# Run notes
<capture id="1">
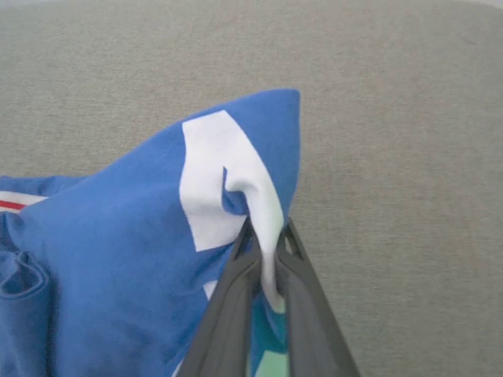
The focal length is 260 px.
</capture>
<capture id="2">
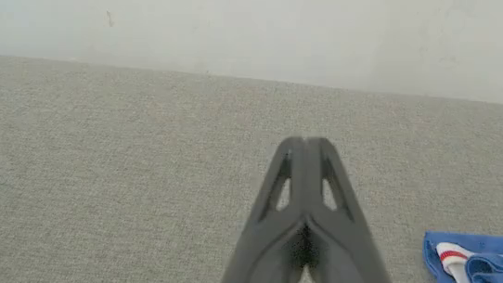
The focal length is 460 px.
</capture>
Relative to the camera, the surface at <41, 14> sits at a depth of 60.3 centimeters.
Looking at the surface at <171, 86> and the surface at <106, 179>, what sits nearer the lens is the surface at <106, 179>.
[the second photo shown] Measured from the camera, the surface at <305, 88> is 45.6 centimeters away.
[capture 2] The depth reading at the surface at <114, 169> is 33.6 centimeters.
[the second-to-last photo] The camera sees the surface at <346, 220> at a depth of 17.8 centimeters.
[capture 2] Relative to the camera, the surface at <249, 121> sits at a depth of 39.6 centimeters.
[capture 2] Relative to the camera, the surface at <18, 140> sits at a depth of 35.7 centimeters.
